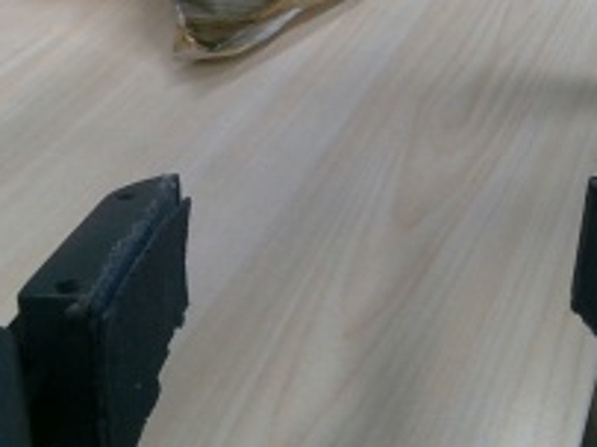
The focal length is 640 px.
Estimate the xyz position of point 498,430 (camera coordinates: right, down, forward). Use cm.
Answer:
(5.4, 5.5, 17.2)

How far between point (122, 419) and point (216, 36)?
19.1 cm

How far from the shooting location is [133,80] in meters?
0.241

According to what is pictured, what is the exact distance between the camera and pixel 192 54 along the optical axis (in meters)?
0.241

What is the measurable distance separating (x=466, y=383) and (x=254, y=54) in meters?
0.150

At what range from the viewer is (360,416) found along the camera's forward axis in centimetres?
17.3

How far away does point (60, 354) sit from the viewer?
73mm

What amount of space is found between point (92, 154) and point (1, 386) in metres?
0.166

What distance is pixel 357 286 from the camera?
7.69 inches

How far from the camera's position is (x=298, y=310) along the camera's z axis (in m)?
0.190

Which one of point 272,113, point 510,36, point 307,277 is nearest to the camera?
point 307,277

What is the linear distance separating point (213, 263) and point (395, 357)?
2.40 inches

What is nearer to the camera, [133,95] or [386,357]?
[386,357]

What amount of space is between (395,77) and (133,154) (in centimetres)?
10.6

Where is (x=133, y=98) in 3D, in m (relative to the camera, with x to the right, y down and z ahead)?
(-0.061, -0.046, 0.236)

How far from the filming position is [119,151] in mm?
221

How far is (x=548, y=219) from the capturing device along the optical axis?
0.214 meters

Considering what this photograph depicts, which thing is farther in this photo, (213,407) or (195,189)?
(195,189)

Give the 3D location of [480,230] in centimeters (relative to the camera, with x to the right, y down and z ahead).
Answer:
(6.0, 0.2, 21.0)

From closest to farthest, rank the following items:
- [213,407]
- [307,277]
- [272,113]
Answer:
[213,407]
[307,277]
[272,113]

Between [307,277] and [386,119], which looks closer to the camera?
[307,277]

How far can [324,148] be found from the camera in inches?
8.92

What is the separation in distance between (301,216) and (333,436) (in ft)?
0.231
